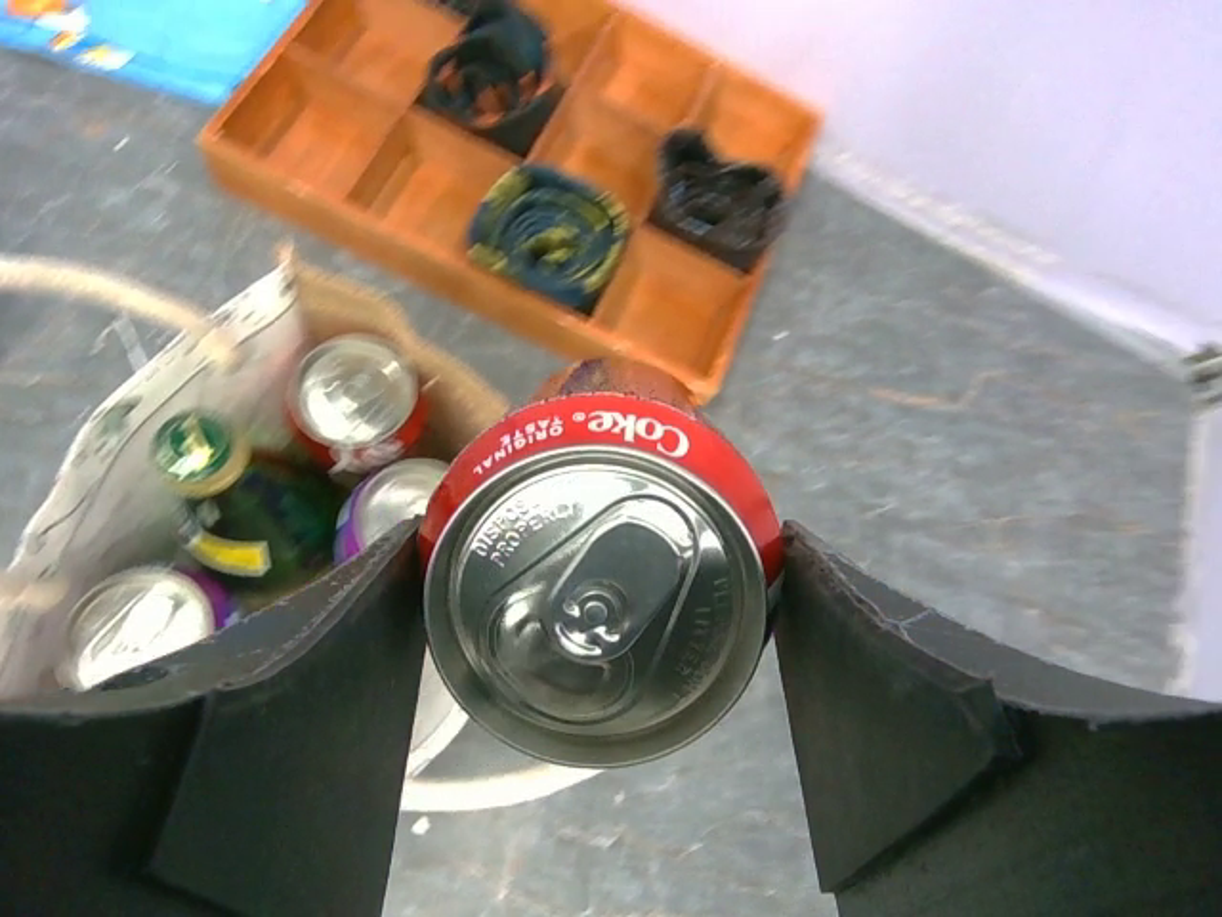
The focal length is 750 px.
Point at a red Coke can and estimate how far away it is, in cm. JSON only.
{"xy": [594, 575], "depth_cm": 11.6}
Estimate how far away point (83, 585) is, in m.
0.290
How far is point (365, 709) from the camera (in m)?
0.102
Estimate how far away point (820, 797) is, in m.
0.110
